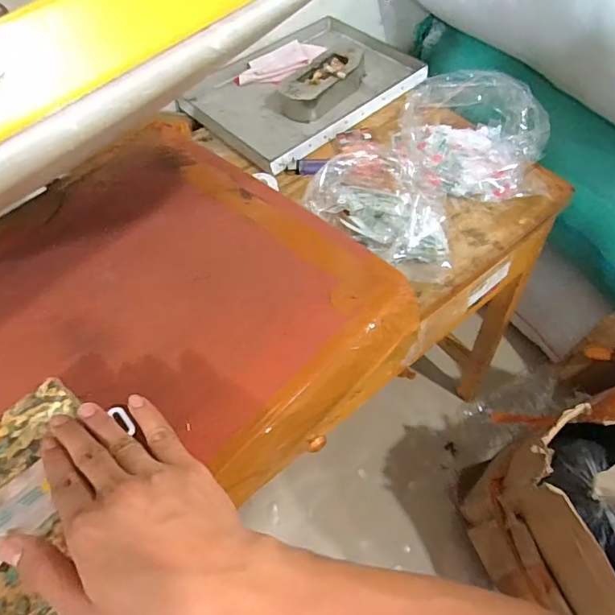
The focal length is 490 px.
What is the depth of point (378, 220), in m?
0.598
